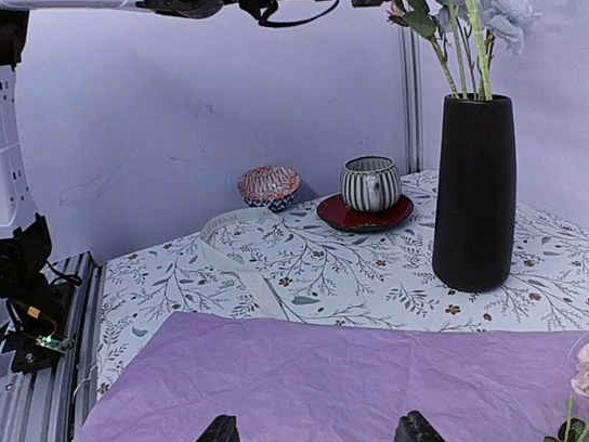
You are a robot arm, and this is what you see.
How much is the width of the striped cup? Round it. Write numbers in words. Ten centimetres.
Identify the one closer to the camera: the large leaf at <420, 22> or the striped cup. The large leaf.
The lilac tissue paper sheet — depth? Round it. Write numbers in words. Thirty centimetres.
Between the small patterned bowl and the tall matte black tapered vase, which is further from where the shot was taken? The small patterned bowl.
